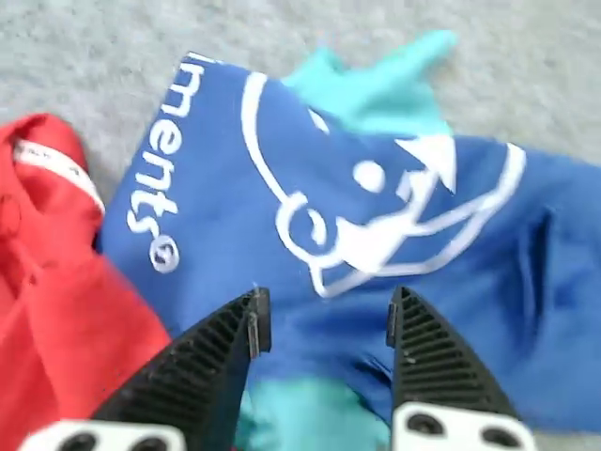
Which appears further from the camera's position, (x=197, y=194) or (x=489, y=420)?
(x=197, y=194)

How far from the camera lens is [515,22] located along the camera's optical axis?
0.632 feet

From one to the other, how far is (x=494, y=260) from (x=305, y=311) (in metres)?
0.083

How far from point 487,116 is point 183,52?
0.459 feet

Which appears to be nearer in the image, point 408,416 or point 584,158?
point 408,416

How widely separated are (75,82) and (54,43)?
0.063 feet

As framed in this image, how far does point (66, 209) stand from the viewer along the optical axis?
172mm

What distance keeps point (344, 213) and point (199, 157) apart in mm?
65

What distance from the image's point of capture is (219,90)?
17.9 cm

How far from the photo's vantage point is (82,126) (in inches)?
7.51

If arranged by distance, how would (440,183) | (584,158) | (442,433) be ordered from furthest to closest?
1. (584,158)
2. (440,183)
3. (442,433)

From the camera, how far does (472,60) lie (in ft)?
0.633

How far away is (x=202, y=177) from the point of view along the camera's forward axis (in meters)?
0.180

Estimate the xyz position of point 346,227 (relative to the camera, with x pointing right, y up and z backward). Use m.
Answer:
(0.022, -0.002, -0.173)

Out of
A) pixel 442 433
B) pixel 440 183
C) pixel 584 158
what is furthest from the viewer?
pixel 584 158

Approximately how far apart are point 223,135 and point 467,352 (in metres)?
0.127

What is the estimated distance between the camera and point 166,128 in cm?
18.4

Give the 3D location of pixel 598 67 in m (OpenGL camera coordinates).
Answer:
(0.141, 0.071, -0.195)

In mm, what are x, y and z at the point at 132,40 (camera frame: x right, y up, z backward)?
(-70, 80, -191)

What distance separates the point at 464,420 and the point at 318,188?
4.49 inches

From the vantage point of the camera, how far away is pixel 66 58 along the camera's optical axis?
0.190m

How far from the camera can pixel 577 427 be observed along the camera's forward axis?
189 mm
